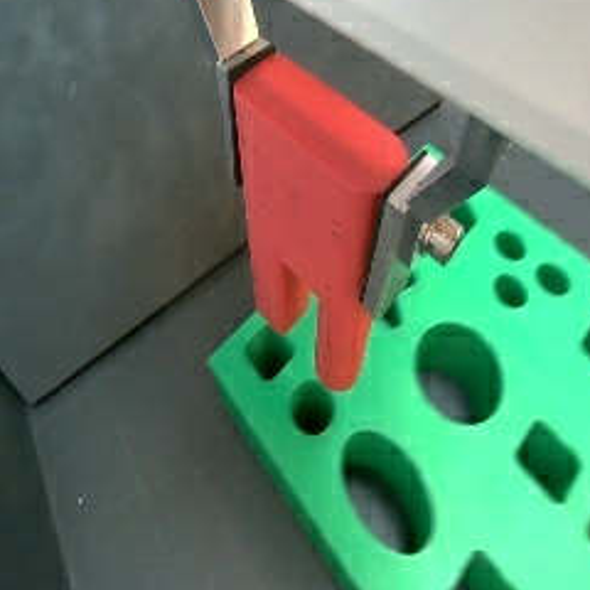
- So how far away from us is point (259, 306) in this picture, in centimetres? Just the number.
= 21
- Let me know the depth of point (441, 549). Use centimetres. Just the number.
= 20
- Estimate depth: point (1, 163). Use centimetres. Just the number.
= 27
